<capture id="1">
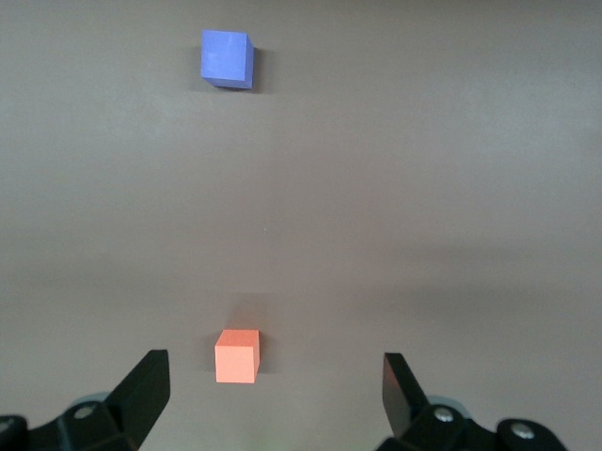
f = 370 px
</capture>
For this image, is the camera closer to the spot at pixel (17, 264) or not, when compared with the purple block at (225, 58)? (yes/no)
No
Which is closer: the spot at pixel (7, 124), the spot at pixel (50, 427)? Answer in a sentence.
The spot at pixel (50, 427) is closest.
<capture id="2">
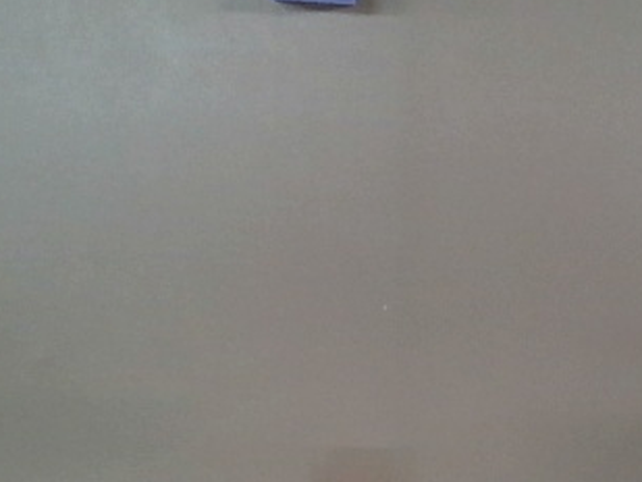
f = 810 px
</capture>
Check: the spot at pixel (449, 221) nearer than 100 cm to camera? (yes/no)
Yes
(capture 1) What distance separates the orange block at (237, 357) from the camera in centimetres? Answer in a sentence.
The depth is 57 cm.
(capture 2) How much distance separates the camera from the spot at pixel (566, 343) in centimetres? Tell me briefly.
Close to 57 cm.
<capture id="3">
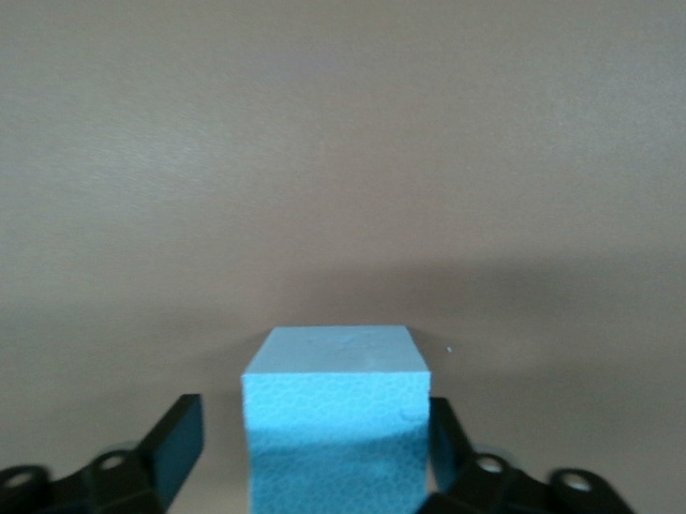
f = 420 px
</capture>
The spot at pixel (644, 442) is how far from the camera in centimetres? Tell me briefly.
Around 19 cm.
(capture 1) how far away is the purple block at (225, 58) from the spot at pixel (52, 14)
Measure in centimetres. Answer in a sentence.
I get 28 cm.
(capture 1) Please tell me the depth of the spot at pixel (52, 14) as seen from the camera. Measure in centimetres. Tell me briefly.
About 53 cm.
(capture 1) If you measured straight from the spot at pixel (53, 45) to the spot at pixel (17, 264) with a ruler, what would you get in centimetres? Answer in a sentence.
I'd say 36 cm.
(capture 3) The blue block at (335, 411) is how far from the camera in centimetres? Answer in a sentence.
It's about 12 cm away.
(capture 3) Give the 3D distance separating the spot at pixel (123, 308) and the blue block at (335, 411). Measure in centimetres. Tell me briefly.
12 cm
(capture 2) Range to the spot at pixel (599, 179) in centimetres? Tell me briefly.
55 cm, roughly.
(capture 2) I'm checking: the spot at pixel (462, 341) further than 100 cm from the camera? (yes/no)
No
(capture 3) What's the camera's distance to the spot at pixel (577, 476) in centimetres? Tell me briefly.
Approximately 10 cm.
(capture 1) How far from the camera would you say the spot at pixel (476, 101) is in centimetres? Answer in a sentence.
It's 54 cm away.
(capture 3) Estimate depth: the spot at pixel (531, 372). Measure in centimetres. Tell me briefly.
Roughly 19 cm.
